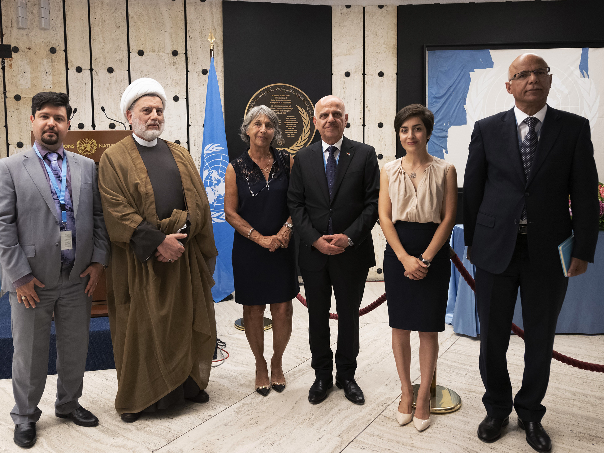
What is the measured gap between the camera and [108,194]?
8.59ft

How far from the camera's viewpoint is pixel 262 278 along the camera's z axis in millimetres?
2975

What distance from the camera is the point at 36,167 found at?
2.52 m

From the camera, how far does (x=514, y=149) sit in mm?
2336

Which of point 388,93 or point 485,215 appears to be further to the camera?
point 388,93

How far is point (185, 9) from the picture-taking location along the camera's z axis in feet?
18.6

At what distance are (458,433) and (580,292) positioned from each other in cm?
223

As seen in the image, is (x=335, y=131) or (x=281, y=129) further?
(x=281, y=129)

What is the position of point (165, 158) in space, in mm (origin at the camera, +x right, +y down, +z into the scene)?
(-862, -433, 2849)

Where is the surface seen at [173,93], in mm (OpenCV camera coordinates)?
(-1640, -1703, 5749)

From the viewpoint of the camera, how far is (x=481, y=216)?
2.46m

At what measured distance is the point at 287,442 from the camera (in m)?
2.50

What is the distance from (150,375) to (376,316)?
8.77 ft

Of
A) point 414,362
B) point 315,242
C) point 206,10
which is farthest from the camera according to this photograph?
point 206,10

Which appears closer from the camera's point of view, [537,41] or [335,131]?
[335,131]

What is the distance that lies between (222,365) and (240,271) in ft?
3.27

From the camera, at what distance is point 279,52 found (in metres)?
5.90

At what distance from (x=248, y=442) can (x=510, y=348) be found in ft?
7.96

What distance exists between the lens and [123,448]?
8.00 ft

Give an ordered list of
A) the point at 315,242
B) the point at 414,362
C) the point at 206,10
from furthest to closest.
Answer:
the point at 206,10, the point at 414,362, the point at 315,242

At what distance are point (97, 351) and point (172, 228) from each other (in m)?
1.47

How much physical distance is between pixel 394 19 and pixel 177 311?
5.02 m

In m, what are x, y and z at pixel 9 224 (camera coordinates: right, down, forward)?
(-1.57, -0.01, 2.42)
